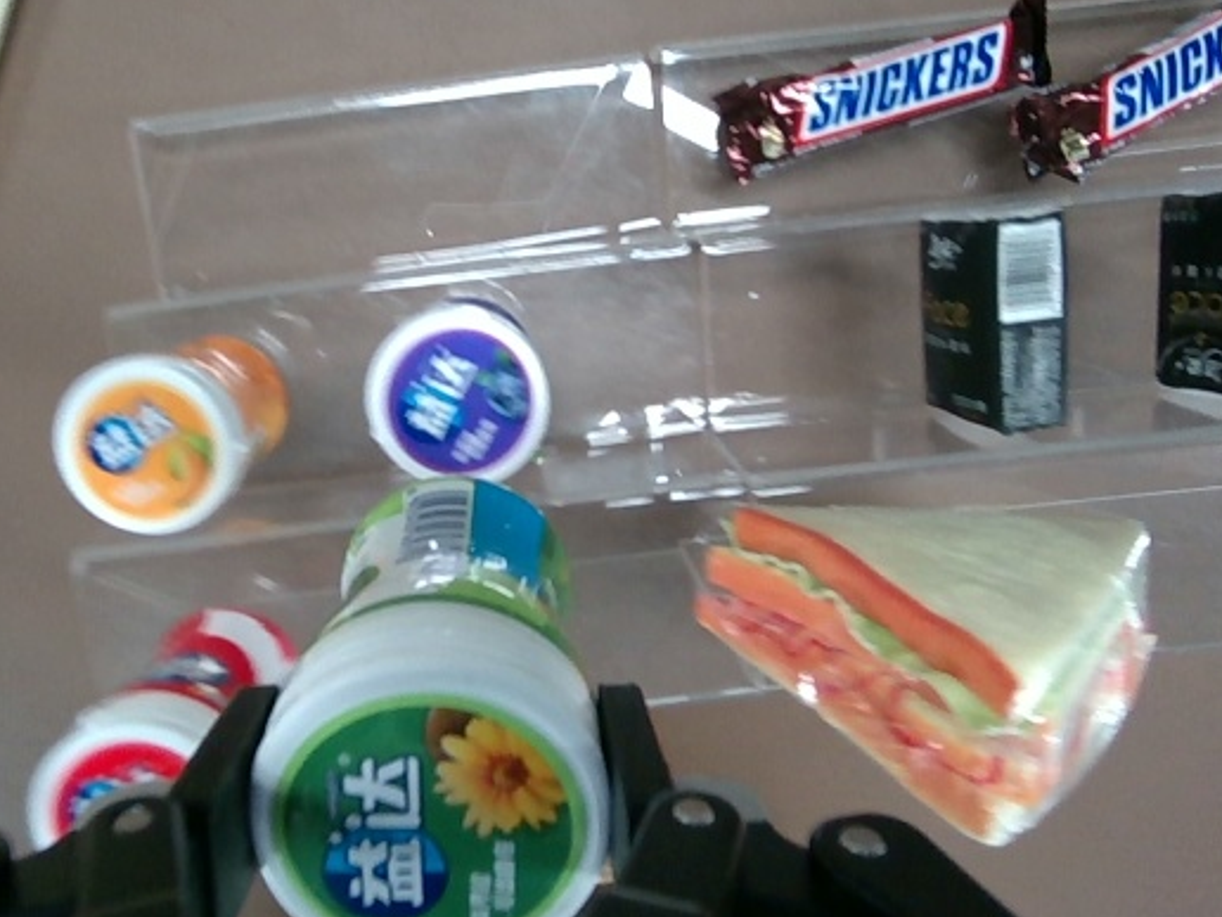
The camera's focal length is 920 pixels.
Question: The sandwich is how far from the camera? (Unit: meters) Number only.
Answer: 0.214

Question: the sandwich how wide
(Unit: meters) Number only.
Answer: 0.111

